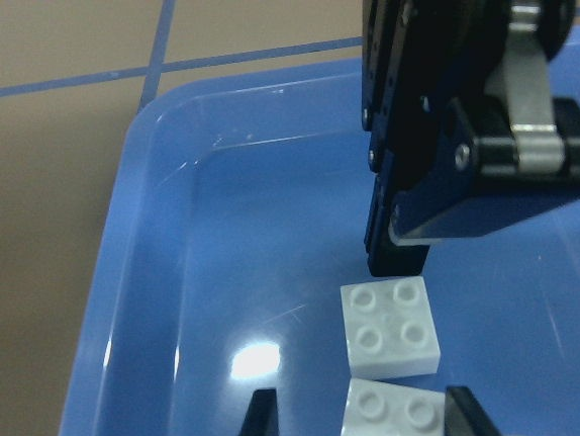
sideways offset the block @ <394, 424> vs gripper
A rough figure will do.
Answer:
0.01 m right.
